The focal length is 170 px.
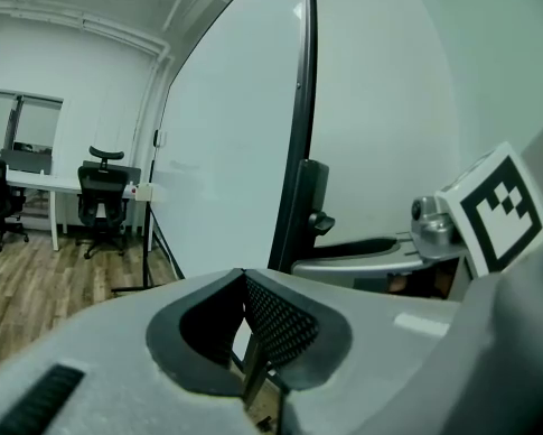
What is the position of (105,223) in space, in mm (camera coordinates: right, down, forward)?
(-1725, 139, 1296)

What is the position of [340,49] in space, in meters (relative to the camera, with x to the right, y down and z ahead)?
(0.365, -0.754, 0.547)

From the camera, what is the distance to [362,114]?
56.0cm

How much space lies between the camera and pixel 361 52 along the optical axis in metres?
0.498

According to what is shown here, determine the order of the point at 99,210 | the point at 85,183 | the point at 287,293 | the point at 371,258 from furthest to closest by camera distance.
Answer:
the point at 99,210, the point at 85,183, the point at 371,258, the point at 287,293

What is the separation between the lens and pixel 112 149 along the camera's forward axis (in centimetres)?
156.7

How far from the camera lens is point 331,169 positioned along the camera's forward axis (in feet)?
2.171

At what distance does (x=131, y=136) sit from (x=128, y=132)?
70 millimetres

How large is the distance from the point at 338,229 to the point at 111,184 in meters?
1.980

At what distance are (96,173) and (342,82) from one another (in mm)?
2088

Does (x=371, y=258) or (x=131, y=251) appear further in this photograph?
(x=131, y=251)

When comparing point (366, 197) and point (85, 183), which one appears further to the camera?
point (85, 183)

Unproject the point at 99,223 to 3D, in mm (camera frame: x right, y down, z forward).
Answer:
(-1773, 144, 1241)

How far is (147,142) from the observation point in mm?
1908

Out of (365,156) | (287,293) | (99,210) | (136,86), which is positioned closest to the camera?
(287,293)

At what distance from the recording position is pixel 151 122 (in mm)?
1853

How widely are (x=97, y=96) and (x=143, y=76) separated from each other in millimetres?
765

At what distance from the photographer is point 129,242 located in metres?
1.805

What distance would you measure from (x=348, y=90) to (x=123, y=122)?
106.26 inches

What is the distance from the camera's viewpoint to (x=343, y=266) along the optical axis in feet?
0.396

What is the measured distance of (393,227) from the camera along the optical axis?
540mm

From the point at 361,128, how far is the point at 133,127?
2721 millimetres
